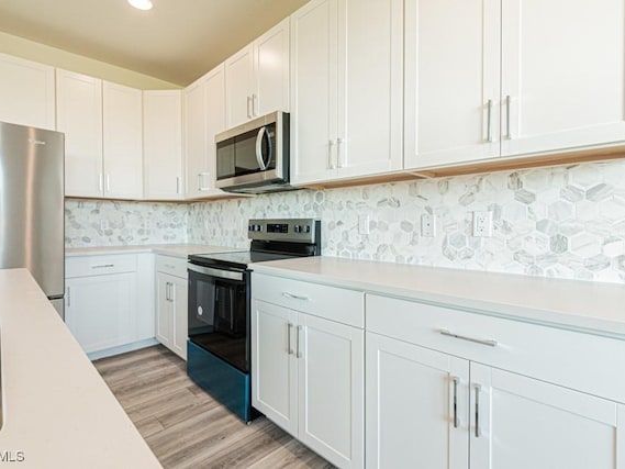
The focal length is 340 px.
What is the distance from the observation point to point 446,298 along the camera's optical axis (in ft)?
3.64

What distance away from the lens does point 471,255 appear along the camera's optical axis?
63.4 inches

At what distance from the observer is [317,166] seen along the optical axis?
1901 millimetres

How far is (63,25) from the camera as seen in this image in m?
2.49

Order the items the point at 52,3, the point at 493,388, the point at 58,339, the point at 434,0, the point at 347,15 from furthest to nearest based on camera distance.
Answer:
the point at 52,3
the point at 347,15
the point at 434,0
the point at 493,388
the point at 58,339

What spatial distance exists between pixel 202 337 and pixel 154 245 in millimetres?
1549

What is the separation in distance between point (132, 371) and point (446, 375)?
2.34 m

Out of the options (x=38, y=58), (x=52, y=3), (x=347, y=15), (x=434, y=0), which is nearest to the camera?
(x=434, y=0)

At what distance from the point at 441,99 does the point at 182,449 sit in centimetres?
202

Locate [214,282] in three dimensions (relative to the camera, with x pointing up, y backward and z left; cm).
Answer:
(-30, -208, 61)

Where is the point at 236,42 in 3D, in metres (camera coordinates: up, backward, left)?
(1.60, -2.80, 0.63)

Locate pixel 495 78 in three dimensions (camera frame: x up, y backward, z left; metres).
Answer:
(0.56, -1.26, -0.66)

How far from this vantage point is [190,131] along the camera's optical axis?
119 inches

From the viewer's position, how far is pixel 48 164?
2.26 metres

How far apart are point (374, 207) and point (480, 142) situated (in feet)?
2.44

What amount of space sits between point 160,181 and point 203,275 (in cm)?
139

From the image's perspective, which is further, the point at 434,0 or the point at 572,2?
the point at 434,0

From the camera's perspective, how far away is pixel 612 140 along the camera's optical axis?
106 centimetres

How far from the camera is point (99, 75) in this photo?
307 cm

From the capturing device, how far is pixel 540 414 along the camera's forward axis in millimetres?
953

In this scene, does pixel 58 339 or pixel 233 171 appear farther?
pixel 233 171

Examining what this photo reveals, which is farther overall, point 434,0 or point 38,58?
point 38,58

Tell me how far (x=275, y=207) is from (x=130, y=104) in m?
1.70
